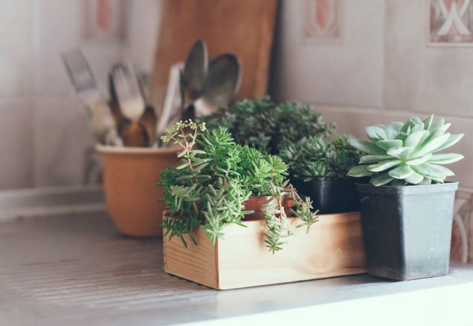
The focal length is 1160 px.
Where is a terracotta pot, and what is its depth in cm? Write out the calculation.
Position in the image: (135, 187)
Endpoints: (132, 147), (138, 236)
Size in pixels = √((138 − 132)² + (236 − 147)²) = 89 px
Actual size ≈ 10.4 cm
Depth = focal length × actual size ÷ size in pixels = 1160 × 10.4 ÷ 89 = 135.6 cm
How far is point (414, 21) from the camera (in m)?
1.261
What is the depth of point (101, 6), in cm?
169.2
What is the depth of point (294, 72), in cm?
146.7
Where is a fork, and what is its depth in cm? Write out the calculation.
Position in the image: (91, 96)
Endpoints: (70, 50), (112, 144)
Size in pixels = √((112 − 70)² + (144 − 50)²) = 103 px
Actual size ≈ 12.8 cm
Depth = focal length × actual size ÷ size in pixels = 1160 × 12.8 ÷ 103 = 144.2 cm
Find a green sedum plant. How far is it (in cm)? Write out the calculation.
Position in the image: (224, 186)
Endpoints: (169, 166), (316, 220)
Size in pixels = √((316 − 169)² + (220 − 166)²) = 157 px
Actual size ≈ 14.8 cm
Depth = focal length × actual size ÷ size in pixels = 1160 × 14.8 ÷ 157 = 109.4 cm
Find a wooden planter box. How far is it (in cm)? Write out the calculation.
Position in the image: (265, 266)
Endpoints: (164, 264), (362, 245)
Size in pixels = √((362 − 164)² + (264 − 245)²) = 199 px
Actual size ≈ 19.1 cm
Depth = focal length × actual size ÷ size in pixels = 1160 × 19.1 ÷ 199 = 111.3 cm
